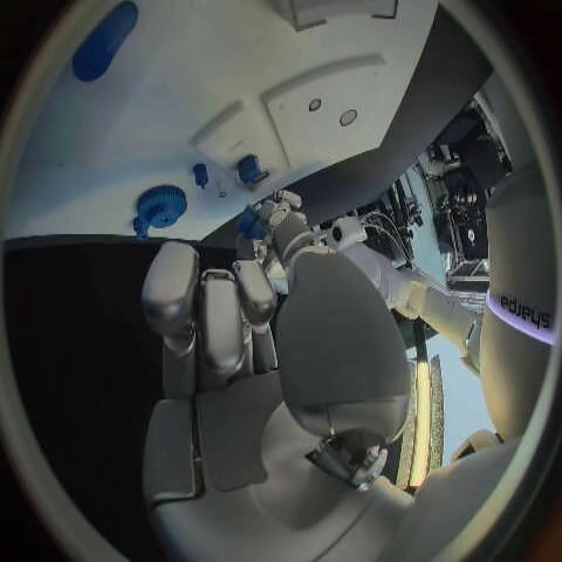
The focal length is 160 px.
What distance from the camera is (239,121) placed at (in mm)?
105

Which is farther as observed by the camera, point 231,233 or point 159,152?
point 231,233

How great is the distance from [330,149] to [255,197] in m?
0.135

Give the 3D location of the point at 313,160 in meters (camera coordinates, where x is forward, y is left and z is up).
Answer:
(0.205, -0.052, 0.142)

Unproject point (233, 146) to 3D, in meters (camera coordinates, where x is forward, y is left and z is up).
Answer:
(0.128, 0.043, 0.103)

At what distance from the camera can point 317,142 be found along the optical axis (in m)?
0.165

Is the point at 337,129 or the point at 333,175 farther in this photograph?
the point at 333,175

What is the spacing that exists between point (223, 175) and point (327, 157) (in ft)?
0.502

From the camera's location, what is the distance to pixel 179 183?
14.4 centimetres

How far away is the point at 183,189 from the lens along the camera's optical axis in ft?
0.510

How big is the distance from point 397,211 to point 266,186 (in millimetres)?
608

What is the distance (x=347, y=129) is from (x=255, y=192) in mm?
153

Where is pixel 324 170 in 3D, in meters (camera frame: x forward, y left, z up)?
(0.248, -0.083, 0.157)

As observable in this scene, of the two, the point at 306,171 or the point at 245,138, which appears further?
the point at 306,171

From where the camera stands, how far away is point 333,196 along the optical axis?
0.392 metres

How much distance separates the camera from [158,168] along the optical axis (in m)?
0.110

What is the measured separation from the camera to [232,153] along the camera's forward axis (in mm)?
136

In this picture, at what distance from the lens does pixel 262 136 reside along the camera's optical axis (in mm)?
132

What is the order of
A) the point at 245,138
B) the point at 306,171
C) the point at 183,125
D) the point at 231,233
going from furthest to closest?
the point at 231,233
the point at 306,171
the point at 245,138
the point at 183,125

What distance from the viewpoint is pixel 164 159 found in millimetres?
107

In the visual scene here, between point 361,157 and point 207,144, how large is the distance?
26.2cm

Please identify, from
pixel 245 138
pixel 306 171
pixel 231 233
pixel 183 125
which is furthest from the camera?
pixel 231 233

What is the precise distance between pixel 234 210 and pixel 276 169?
10.4 cm
